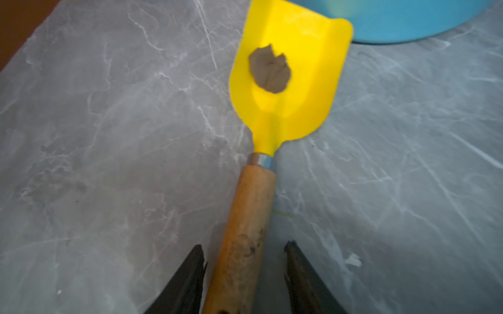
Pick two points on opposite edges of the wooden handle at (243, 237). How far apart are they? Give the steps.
Physical span ≈ 2.2 cm
Opposite edges: (224, 232), (264, 243)
Apparent span = √((264 − 224)² + (243 − 232)²) = 41 px
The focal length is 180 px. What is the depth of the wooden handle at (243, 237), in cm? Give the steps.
Depth = focal length × physical span / apparent span = 180 × 2.2 / 41 = 9.7 cm
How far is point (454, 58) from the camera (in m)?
0.12
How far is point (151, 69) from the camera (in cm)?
17.1
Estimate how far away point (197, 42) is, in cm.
17.2
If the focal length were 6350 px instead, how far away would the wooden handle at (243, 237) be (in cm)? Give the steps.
Depth = focal length × physical span / apparent span = 6350 × 2.2 / 41 = 340.7 cm
